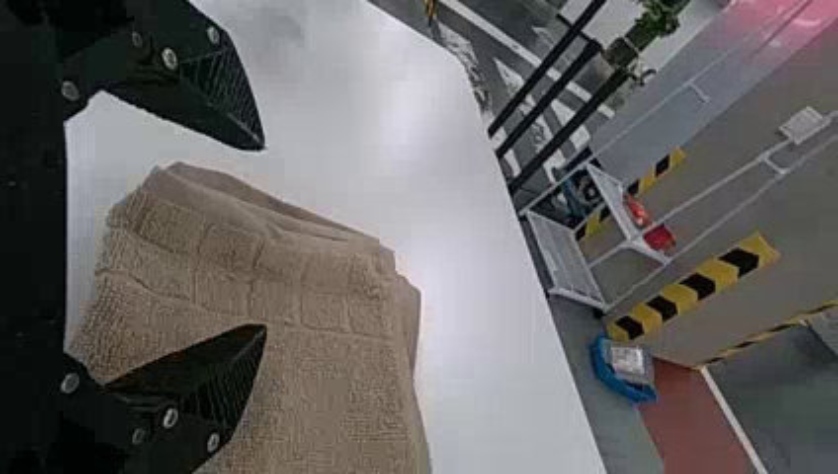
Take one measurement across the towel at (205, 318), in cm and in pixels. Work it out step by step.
Actual size ≈ 20.7 cm
Edge pixels: (85, 318), (418, 318)
Apparent size = 418 - 85 = 333 px
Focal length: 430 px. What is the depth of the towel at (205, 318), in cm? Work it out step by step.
Distance = focal length · actual size / apparent size = 430 · 20.7 / 333 = 26.7 cm
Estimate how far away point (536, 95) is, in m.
4.462
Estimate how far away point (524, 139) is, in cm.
340.2
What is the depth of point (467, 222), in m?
0.492
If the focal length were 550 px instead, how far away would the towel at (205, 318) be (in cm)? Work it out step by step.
Distance = focal length · actual size / apparent size = 550 · 20.7 / 333 = 34.2 cm
